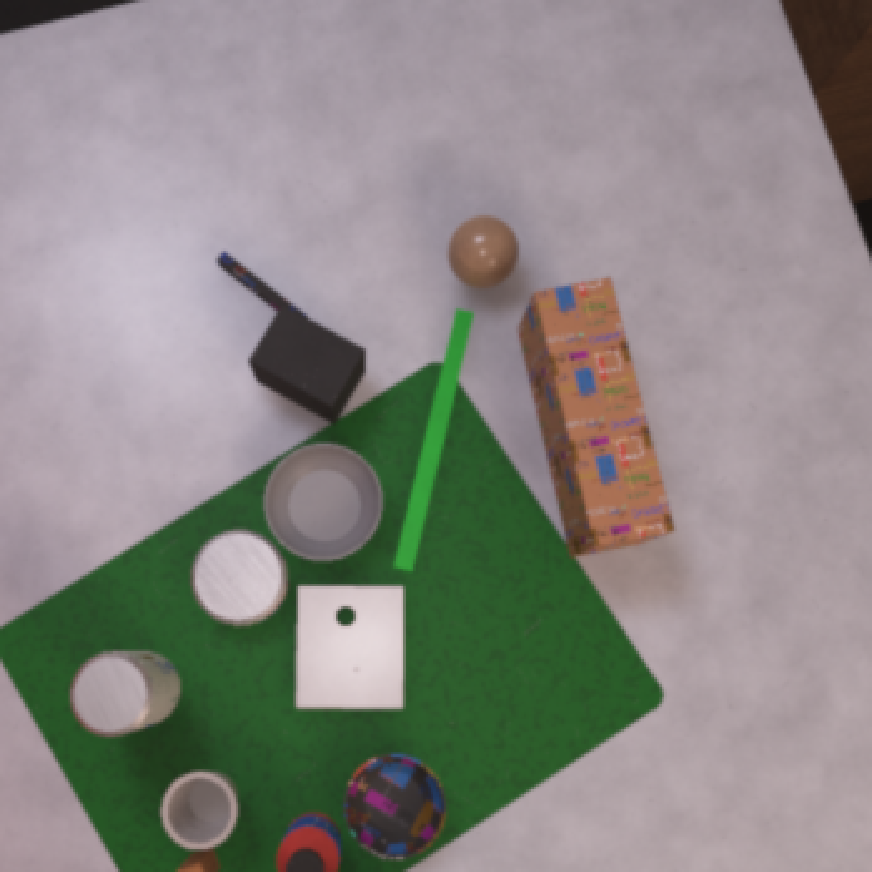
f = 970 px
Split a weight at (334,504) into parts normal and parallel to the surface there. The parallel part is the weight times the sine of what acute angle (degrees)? 0
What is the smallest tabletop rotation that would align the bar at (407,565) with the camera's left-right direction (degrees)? 77
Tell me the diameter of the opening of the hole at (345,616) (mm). 19
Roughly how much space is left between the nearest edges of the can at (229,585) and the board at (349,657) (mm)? 10
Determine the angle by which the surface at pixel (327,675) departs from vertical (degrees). 90
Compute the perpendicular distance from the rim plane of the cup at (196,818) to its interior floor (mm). 62
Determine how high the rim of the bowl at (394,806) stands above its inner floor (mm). 27
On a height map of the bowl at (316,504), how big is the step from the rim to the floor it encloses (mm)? 25
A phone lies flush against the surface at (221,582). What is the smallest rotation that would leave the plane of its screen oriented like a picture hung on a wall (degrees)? 90
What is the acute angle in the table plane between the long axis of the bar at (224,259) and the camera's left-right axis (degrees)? 38
